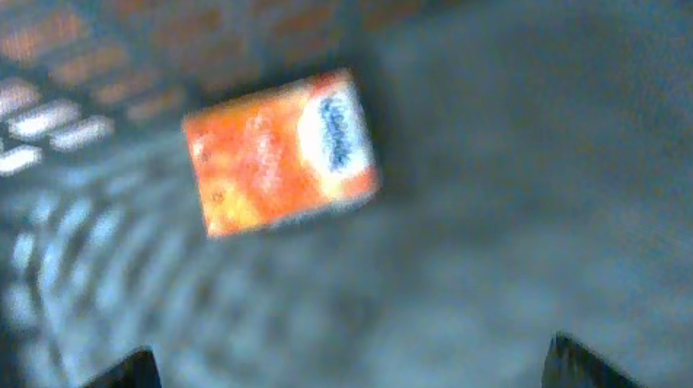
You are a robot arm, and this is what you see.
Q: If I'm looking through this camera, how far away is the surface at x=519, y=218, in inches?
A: ~8.7 inches
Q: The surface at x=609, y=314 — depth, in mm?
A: ~215 millimeters
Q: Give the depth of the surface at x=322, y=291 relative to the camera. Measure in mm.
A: ~224 millimeters
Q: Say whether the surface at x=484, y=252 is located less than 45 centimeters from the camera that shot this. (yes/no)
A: yes
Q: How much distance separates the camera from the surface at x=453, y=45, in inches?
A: ~8.7 inches
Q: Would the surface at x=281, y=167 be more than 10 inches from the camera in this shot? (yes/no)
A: no
